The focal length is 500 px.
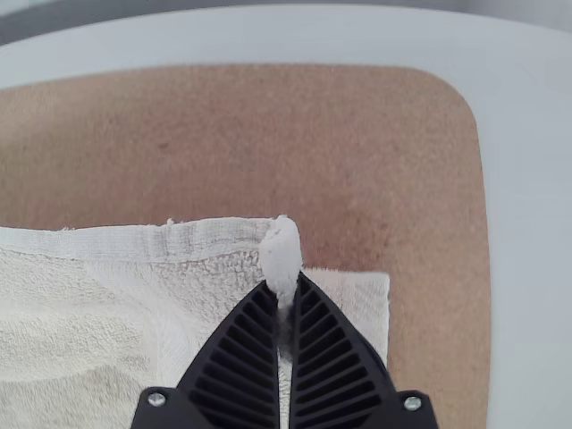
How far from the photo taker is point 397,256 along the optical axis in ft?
0.816

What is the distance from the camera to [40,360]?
228 mm

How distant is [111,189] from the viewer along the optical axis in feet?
0.880

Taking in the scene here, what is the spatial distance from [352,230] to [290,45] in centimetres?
13.0

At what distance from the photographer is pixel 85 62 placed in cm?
30.4

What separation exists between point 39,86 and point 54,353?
191mm

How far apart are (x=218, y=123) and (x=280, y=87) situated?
0.139ft

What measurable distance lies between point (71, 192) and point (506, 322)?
0.855 ft

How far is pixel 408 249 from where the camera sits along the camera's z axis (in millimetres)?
249

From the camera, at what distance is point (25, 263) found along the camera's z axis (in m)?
0.241

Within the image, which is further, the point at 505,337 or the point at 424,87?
the point at 424,87

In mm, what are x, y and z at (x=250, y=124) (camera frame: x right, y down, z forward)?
(-24, -57, 274)

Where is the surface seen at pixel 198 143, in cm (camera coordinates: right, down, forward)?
(-5.3, -4.6, 27.2)

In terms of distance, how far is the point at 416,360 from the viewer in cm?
23.3

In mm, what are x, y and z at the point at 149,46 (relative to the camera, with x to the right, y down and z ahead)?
(-98, -123, 305)

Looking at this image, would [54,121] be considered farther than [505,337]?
Yes

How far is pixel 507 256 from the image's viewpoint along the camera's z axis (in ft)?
0.812

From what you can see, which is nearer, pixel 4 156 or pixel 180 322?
pixel 180 322

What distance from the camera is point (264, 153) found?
26.8 centimetres

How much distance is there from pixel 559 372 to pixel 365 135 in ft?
0.582

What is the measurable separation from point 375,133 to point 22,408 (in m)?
0.260
